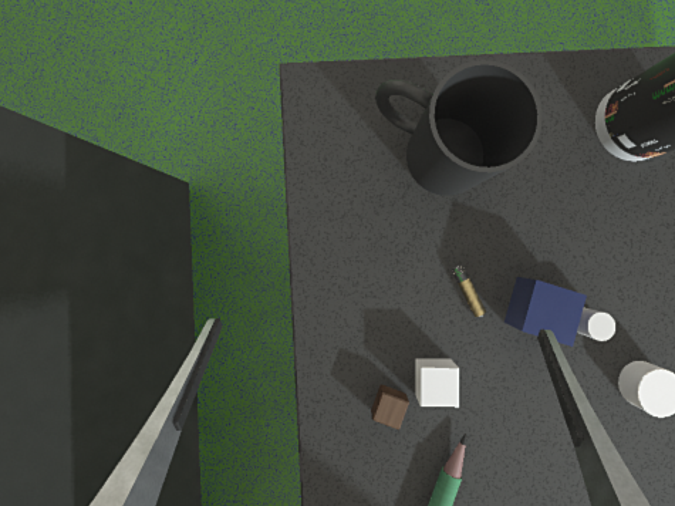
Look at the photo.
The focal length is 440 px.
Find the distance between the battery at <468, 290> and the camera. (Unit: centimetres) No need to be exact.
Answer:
36 centimetres
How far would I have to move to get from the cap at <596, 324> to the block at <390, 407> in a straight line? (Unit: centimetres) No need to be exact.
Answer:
17 centimetres
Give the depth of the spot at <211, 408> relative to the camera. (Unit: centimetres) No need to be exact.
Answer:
103 centimetres
